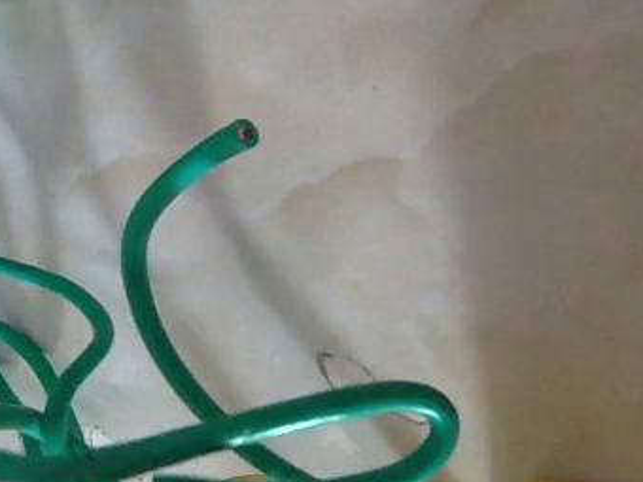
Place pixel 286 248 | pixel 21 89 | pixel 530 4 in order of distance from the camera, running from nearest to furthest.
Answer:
pixel 530 4 < pixel 286 248 < pixel 21 89

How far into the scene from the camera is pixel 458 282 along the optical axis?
0.088 meters

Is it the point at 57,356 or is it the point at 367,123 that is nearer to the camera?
the point at 367,123

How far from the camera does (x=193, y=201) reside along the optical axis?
0.358 ft

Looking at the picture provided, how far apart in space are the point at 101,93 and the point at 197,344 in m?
0.040

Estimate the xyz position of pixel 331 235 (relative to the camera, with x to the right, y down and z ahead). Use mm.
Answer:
(2, -1, 97)

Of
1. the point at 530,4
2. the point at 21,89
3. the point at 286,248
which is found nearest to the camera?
the point at 530,4

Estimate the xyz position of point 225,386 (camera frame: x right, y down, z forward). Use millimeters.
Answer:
(-14, 21, 112)

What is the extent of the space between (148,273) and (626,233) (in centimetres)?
7.1

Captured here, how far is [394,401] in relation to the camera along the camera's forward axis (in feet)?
0.277

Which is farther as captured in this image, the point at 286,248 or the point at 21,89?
the point at 21,89

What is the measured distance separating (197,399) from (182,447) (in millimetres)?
31

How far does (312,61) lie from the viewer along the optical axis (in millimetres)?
94

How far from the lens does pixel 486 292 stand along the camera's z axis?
0.087m

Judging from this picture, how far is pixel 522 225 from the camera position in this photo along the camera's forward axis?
0.083m

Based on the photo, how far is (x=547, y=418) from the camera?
0.085m

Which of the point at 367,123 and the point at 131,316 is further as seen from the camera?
the point at 131,316

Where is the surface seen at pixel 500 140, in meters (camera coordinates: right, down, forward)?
(0.020, -0.011, 0.082)

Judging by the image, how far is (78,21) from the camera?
115 mm

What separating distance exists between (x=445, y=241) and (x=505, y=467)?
2.9 cm

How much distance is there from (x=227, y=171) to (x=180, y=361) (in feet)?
0.094

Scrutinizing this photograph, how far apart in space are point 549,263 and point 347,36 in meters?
0.037

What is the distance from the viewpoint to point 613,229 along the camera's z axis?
77 millimetres
